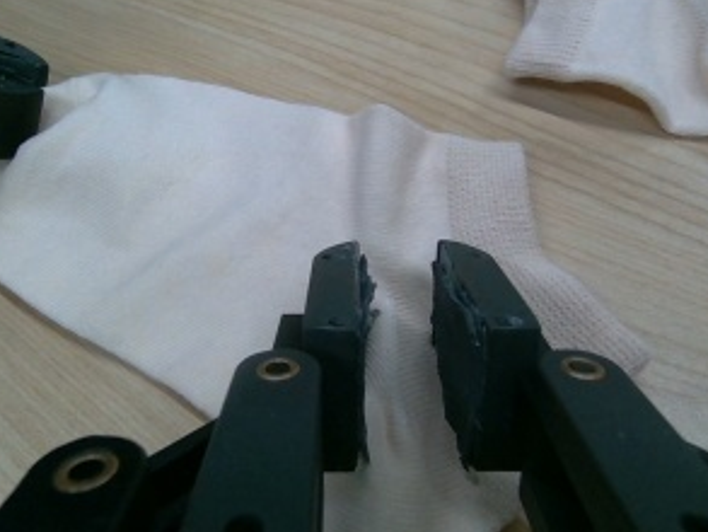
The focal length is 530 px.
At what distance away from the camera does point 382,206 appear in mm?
120

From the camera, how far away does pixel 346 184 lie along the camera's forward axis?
0.439 feet

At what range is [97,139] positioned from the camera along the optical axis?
14.9 cm

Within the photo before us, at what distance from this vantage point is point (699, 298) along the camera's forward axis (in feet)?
0.349

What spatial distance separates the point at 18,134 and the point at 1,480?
9.5 cm

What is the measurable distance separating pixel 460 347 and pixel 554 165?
0.225ft

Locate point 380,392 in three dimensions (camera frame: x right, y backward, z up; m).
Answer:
(0.005, -0.090, -0.022)

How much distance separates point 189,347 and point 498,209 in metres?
0.078

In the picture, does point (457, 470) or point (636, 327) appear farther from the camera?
point (636, 327)

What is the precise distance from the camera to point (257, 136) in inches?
5.78

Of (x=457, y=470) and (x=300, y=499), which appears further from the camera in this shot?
(x=457, y=470)

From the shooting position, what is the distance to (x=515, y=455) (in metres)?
0.075

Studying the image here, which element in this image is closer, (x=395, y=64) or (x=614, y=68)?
(x=614, y=68)

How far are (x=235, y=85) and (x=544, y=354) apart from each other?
13.0 centimetres

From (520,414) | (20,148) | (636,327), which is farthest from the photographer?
(20,148)

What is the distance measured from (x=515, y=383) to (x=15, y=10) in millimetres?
239

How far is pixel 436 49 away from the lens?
0.155 meters

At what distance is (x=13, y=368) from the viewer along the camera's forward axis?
4.97 inches

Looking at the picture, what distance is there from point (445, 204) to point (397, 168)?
0.69 inches

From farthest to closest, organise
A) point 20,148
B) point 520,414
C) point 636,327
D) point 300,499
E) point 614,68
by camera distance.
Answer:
1. point 20,148
2. point 614,68
3. point 636,327
4. point 520,414
5. point 300,499

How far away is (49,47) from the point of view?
19.0cm

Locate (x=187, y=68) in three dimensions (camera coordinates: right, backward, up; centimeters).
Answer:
(-5.5, -17.1, 6.5)

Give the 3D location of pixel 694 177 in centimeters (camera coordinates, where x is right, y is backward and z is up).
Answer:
(7.9, -12.0, 2.0)
